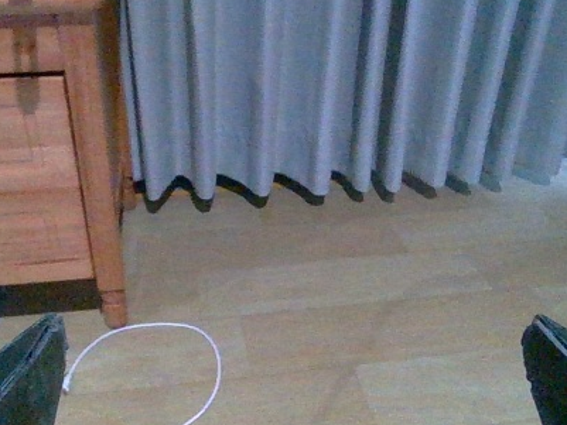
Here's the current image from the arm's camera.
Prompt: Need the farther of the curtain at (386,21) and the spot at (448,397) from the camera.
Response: curtain at (386,21)

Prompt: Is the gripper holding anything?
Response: No, the gripper is open and isn't holding anything.

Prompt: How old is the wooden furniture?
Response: Can't tell from the photo.

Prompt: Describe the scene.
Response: A pale wood-look floor stretches toward long blue-grey curtains hanging across the back. A piece of wooden furniture stands at the left, and a thin white cable curves across the floor in front of it. Dark gripper tips show at the lower left and right edges.

